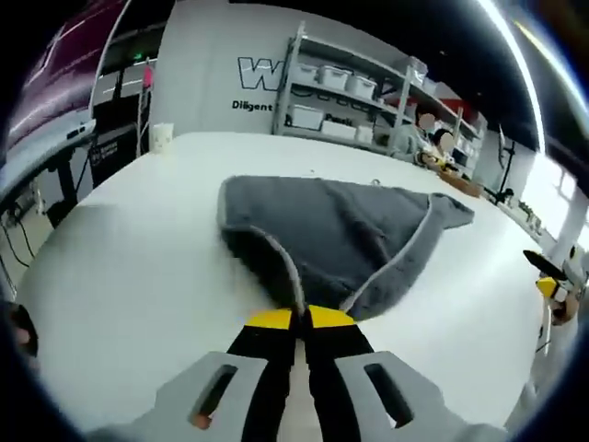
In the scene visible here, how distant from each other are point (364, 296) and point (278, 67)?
2.754 meters

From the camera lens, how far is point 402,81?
1931mm

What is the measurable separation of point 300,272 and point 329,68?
2.226m

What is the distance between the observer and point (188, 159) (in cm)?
41.9

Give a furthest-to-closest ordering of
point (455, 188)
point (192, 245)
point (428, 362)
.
point (455, 188), point (192, 245), point (428, 362)

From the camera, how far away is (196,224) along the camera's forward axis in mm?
209

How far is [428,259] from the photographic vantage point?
223mm

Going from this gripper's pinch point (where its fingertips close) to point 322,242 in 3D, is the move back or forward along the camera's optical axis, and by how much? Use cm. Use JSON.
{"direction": "forward", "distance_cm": 8.7}

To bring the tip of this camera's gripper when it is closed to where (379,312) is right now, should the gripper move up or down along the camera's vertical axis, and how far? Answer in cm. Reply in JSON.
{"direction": "down", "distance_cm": 2.8}

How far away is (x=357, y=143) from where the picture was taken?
2.307 metres

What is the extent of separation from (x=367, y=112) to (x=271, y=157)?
277.7 centimetres

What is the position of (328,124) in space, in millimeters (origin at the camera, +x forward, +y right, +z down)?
(2158, 360, -1169)

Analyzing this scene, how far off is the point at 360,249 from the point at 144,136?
2.797m

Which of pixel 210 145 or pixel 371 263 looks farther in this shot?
pixel 210 145

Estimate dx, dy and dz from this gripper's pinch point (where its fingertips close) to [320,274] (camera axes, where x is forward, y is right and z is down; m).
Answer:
(0.032, 0.021, -0.006)

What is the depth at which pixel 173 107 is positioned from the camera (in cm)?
174.1

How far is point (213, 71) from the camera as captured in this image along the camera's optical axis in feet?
5.698

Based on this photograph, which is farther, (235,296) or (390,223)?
(390,223)

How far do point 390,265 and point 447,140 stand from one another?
2293 mm

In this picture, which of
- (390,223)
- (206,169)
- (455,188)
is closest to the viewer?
(390,223)

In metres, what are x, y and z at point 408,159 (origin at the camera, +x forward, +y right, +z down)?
(1.352, 0.889, -0.496)

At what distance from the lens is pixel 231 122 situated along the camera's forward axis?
221.4 centimetres

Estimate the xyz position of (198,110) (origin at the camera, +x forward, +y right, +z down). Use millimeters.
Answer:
(1920, -1248, -1383)

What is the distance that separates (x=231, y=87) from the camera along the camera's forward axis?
76.92 inches

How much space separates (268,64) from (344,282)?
8.976ft

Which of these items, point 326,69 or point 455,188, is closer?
point 455,188

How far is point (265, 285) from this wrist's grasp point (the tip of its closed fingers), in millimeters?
40
